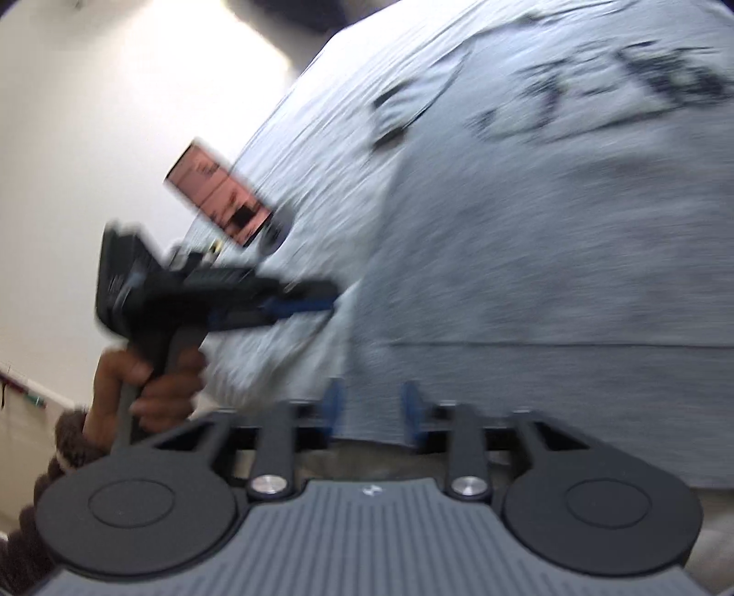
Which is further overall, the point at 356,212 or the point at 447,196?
the point at 356,212

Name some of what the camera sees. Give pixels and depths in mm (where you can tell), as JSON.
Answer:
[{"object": "phone-like screen", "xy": [220, 197], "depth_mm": 411}, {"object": "dark fuzzy cuff", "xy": [46, 482]}]

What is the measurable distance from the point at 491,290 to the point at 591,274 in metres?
0.061

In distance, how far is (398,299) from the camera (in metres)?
0.242

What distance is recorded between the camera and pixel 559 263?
16.6cm

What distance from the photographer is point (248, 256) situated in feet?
1.650

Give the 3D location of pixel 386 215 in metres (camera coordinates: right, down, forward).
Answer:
(0.015, -0.081, 0.302)

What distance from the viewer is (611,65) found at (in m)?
0.184

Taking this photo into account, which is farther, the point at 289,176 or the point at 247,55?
the point at 247,55

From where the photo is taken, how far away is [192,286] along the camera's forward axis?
201 mm

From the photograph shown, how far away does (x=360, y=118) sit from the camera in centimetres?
49.2

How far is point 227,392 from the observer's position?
36.5 cm

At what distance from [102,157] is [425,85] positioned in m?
1.623

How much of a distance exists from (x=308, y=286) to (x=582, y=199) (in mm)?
199

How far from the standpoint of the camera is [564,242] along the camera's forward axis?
6.65 inches

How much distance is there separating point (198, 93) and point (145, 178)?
619mm

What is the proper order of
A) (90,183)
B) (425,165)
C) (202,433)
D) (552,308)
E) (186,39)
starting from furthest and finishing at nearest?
(186,39)
(90,183)
(425,165)
(552,308)
(202,433)

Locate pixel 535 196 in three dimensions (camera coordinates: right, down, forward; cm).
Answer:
(10.7, -7.0, 19.6)
